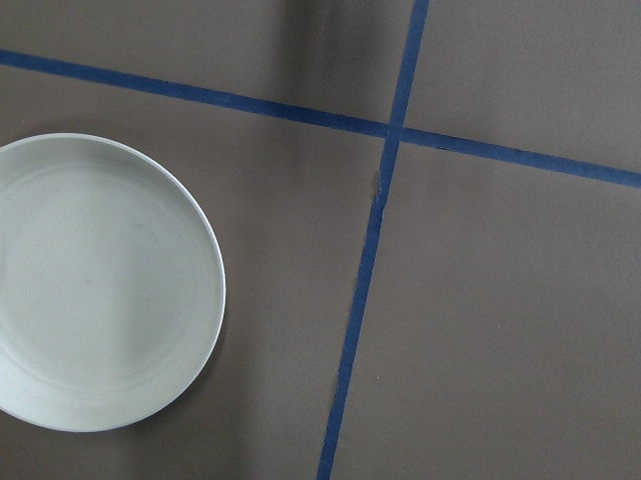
distance from point (612, 458) to point (624, 35) (millimetres) = 309
point (612, 458) distance to camera (millimetres) = 350
depth of point (624, 35) (millimetres) = 314
point (89, 164) depth (from camera) (millimetres) = 320
estimated depth of point (591, 134) (millimetres) = 322
